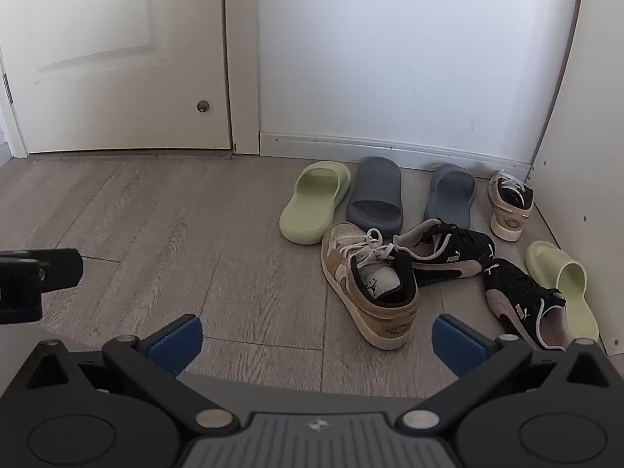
The width across the green slide seen at x=316, y=201 works out to ten centimetres.
The estimated distance from the green slide seen at x=316, y=201 to the tan sneaker seen at x=372, y=285 is twenty-eight centimetres.
Between the tan sneaker seen at x=372, y=285 and the green slide seen at x=316, y=201, the lens is nearest to the tan sneaker.
